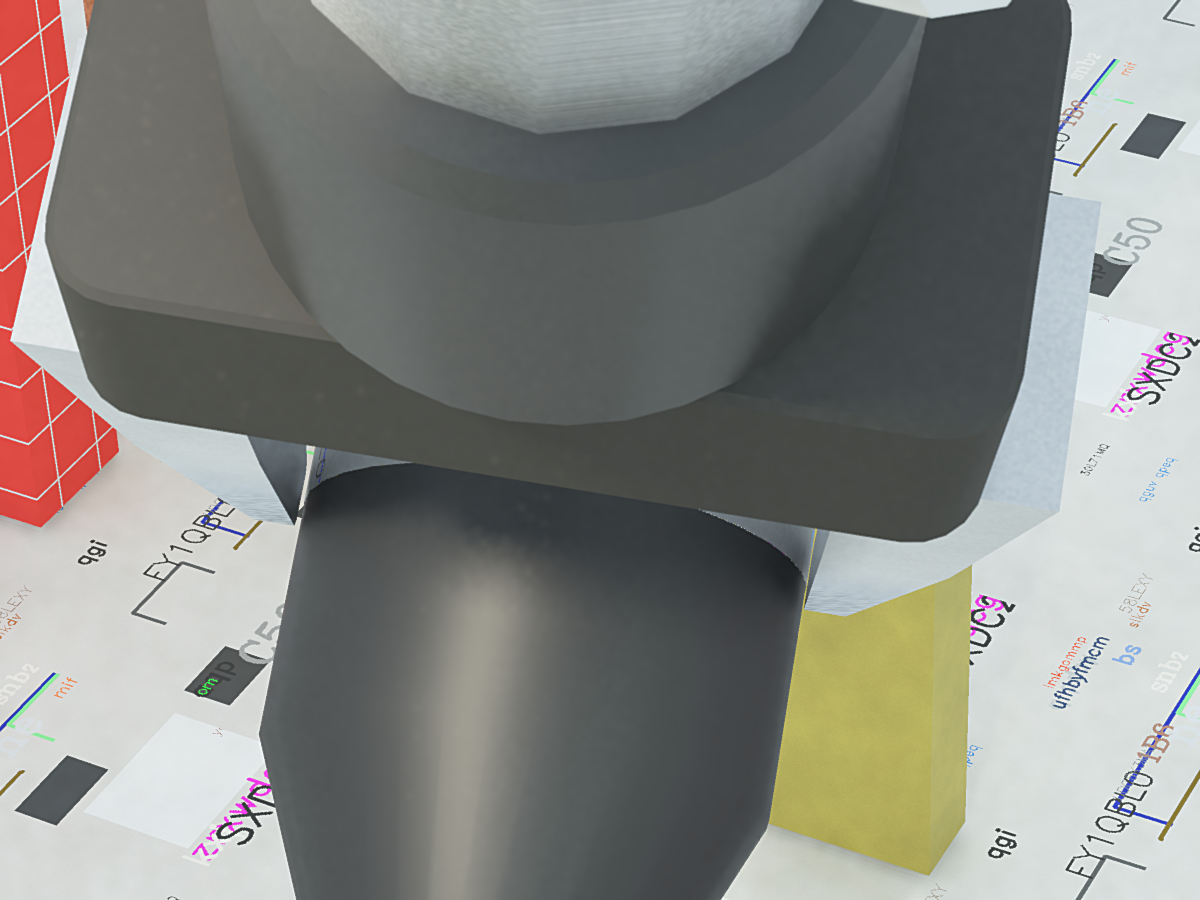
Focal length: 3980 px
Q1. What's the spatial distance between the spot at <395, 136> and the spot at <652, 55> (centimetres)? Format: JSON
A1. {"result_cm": 2.8}

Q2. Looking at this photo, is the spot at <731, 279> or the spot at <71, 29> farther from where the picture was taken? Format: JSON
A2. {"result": "spot at <71, 29>"}

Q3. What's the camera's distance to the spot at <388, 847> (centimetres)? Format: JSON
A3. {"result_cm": 55.4}

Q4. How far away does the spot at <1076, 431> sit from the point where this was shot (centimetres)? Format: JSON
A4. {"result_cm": 219.9}

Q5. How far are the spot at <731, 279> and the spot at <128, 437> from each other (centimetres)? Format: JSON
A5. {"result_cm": 15.5}

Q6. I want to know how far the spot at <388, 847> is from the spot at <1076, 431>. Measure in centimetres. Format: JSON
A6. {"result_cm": 167.3}

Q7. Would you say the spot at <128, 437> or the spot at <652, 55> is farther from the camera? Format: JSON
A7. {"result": "spot at <128, 437>"}

